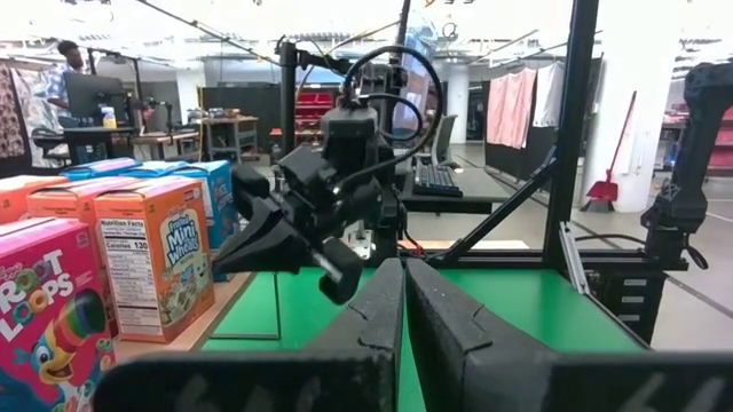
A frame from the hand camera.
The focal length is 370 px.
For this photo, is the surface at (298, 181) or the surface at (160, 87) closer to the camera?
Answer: The surface at (298, 181).
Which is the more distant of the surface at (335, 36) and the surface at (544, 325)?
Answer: The surface at (335, 36) lies farther out.
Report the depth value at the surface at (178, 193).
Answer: 12.2 in from the camera.
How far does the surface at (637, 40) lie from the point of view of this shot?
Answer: The surface at (637, 40) sits about 145.9 in away.
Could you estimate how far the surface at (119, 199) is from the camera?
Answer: About 10.8 in.
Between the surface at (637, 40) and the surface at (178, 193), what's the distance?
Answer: Close to 187.2 in.
